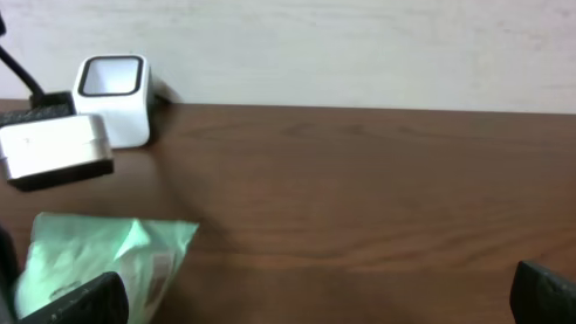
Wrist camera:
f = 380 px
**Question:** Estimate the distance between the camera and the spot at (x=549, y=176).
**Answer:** 43.7 cm

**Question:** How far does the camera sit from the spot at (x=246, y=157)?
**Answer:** 47.5 cm

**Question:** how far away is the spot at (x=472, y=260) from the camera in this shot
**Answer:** 32.2 cm

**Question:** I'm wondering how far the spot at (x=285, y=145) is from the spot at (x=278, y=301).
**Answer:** 24.8 cm

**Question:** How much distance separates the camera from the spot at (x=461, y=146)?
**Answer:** 50.0 cm

